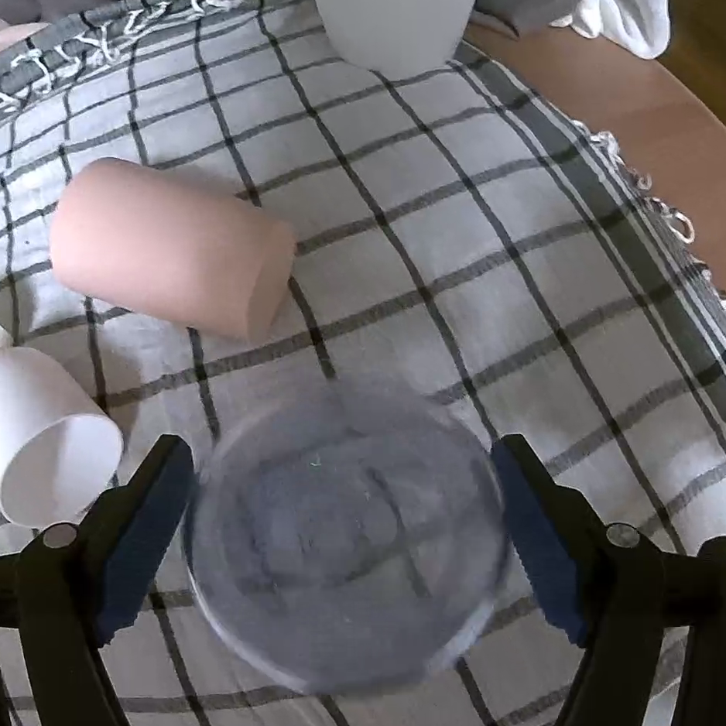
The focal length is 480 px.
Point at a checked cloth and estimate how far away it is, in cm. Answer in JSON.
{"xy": [485, 257], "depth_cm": 24.6}
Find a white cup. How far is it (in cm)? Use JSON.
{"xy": [42, 446], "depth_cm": 15.8}
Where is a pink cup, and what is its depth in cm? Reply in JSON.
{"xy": [137, 240], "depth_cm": 19.0}
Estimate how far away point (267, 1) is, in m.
0.373
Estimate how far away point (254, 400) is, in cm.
21.8
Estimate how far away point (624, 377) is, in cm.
20.9
